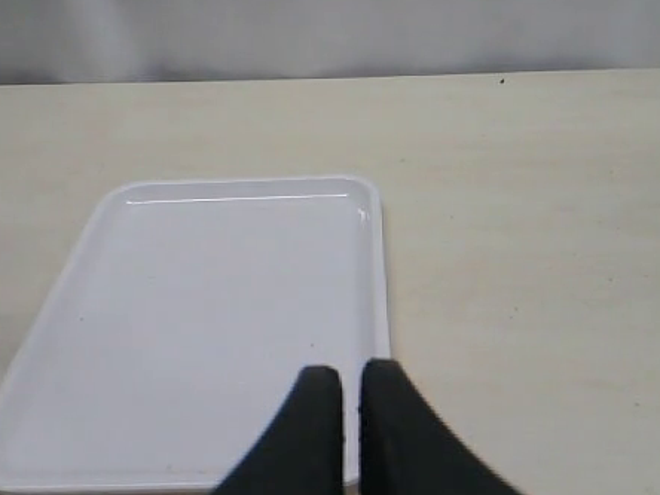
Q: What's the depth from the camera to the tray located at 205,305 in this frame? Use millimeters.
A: About 422 mm.
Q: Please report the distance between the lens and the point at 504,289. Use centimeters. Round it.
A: 43 cm from the camera.
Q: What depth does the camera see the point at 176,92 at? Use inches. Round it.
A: 26 in or so.
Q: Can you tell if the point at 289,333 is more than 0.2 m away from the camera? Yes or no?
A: Yes.
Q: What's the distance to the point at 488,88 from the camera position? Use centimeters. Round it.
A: Estimated at 66 cm.
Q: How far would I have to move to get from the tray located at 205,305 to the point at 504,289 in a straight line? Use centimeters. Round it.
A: 17 cm or so.
